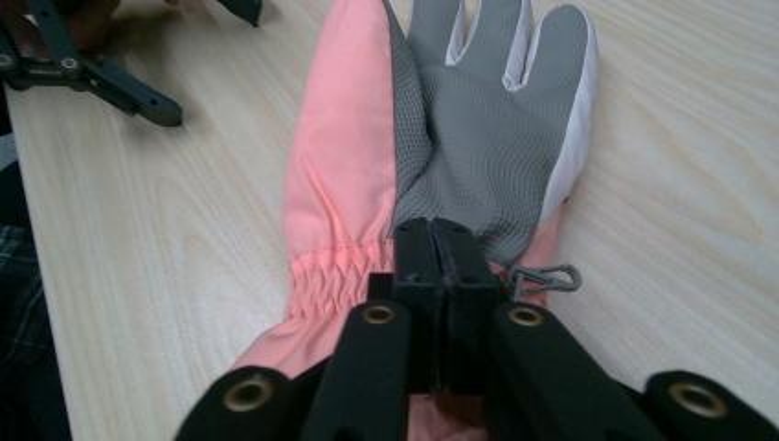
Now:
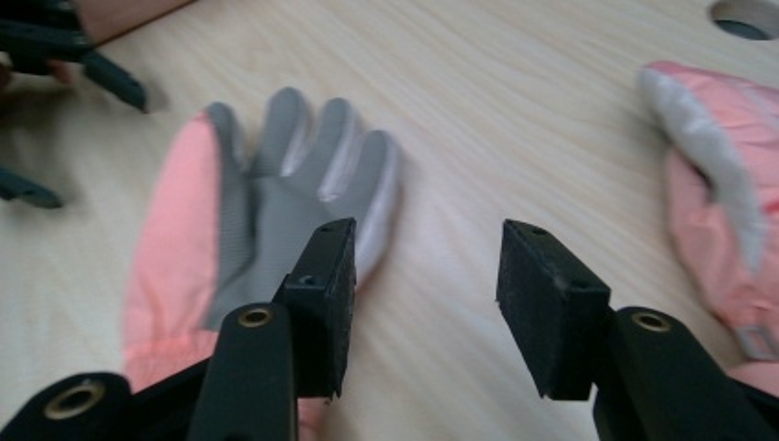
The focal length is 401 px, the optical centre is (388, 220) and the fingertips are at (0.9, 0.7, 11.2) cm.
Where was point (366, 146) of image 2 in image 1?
[549, 27]
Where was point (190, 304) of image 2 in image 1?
[373, 207]
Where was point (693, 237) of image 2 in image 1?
out of view
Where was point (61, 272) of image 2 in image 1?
[188, 191]
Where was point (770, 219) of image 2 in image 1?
out of view
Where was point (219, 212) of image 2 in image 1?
[392, 96]
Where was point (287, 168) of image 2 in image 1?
[450, 57]
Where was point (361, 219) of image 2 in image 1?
[565, 108]
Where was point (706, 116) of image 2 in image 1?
out of view
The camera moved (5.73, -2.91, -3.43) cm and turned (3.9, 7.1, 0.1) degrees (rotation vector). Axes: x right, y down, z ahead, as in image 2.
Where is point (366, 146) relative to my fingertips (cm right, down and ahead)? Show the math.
In image 1: (549, 27)
Lens distortion: small
With the camera's turn undone = (549, 27) rotated by (-3.9, -7.1, -0.1) degrees = (490, 66)
Parallax in x = 490 - 366 = 124 px
Pixels from centre = 490 - 388 = 102 px
Depth = (focal length * move right - pixels from centre * move ahead) / parallax = (401 * 5.73 - 102 * (-3.43)) / 124 = (2297.73 - (-349.86)) / 124 = 2647.59 / 124 = 21.4 cm
Right of the camera = (x - centre x) * depth / focal length = (366 - 388) * 21.4 / 401 = -1.2 cm
Down from the camera = (y - centre y) * depth / focal length = (146 - 220) * 21.4 / 401 = -3.9 cm
From the fingertips = (right, down, depth) - fingertips = (-1.2, -3.9, 21.4) - (0.9, 0.7, 11.2) = (-2.1, -4.6, 10.2) cm
Is that point where the fingertips would close? no
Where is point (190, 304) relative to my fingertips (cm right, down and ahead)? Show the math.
In image 1: (373, 207)
Lens distortion: small
With the camera's turn undone = (373, 207) rotated by (-3.9, -7.1, -0.1) degrees = (323, 234)
Parallax in x = 323 - 190 = 133 px
Pixels from centre = 323 - 388 = -65 px
Depth = (focal length * move right - pixels from centre * move ahead) / parallax = (401 * 5.73 - (-65) * (-3.43)) / 133 = (2297.73 - 222.95) / 133 = 2074.78 / 133 = 15.6 cm
Right of the camera = (x - centre x) * depth / focal length = (190 - 388) * 15.6 / 401 = -7.7 cm
Down from the camera = (y - centre y) * depth / focal length = (304 - 220) * 15.6 / 401 = 3.3 cm
From the fingertips = (right, down, depth) - fingertips = (-7.7, 3.3, 15.6) - (0.9, 0.7, 11.2) = (-8.6, 2.6, 4.4) cm
Is that point where the fingertips would close? no
